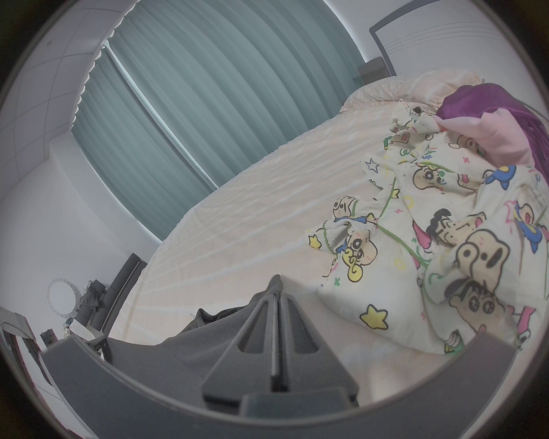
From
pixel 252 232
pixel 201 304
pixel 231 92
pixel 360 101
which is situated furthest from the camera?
pixel 231 92

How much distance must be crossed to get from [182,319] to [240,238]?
0.219m

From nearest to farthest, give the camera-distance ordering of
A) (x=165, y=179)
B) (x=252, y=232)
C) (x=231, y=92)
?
(x=252, y=232) < (x=231, y=92) < (x=165, y=179)

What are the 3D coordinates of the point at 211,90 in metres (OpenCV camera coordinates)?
(-0.537, -1.096, 0.955)

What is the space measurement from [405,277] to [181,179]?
1.893m

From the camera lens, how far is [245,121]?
113.0 centimetres

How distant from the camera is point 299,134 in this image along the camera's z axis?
3.901 feet

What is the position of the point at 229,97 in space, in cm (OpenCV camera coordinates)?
(-37.7, -102.8, 100.1)

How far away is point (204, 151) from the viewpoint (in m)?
1.293

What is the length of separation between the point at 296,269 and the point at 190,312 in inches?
9.34

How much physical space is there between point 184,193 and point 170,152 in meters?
0.511

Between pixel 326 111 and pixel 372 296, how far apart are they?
1.421 meters

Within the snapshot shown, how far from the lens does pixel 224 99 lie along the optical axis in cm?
100.9

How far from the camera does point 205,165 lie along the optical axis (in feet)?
4.527

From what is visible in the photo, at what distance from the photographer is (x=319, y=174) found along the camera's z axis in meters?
0.338

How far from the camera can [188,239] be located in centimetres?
60.4

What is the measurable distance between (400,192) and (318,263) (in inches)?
4.98

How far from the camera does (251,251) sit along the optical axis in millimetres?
277

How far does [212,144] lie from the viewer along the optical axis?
125.7cm

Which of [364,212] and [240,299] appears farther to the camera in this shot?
[240,299]

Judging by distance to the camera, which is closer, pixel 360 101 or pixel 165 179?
pixel 360 101

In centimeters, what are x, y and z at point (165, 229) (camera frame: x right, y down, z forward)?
(-169.8, 15.4, 199.2)
